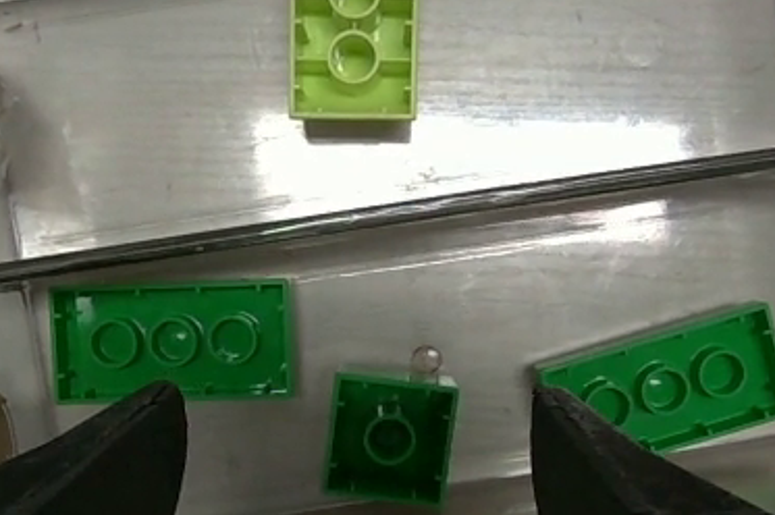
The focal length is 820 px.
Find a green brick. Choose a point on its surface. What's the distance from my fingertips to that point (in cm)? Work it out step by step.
Where the fingertips would meet: at (354, 404), depth ≈ 14.9 cm
Green brick: at (217, 337), depth ≈ 22.2 cm
Forward = object depth − fingertip depth = 22.2 − 14.9 = 7.3 cm
Right of the fingertips ≈ -4.0 cm
Down from the fingertips ≈ -1.0 cm
Straight-line distance = √(forward² + right² + down²) = √(7.3² + (-4.0)² + (-1.0)²) = 8.4 cm
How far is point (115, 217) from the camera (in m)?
0.229
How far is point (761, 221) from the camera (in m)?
0.230
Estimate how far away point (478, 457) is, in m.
0.233
